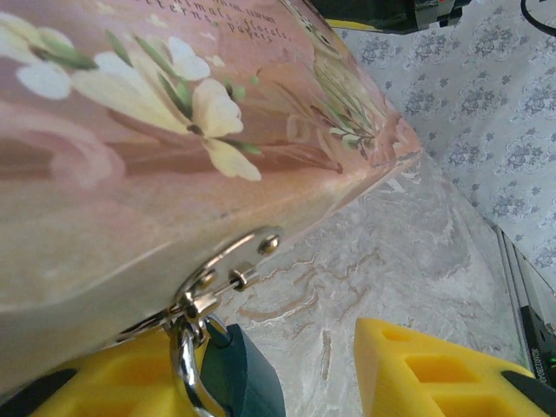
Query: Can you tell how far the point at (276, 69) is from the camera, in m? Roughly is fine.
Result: 0.09
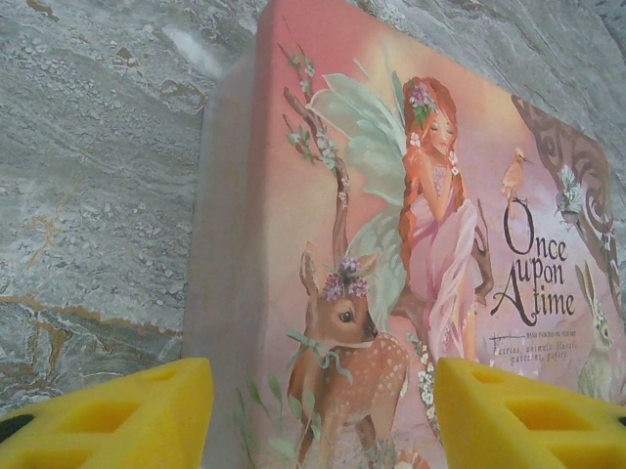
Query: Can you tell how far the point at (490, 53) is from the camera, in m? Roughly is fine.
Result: 0.35
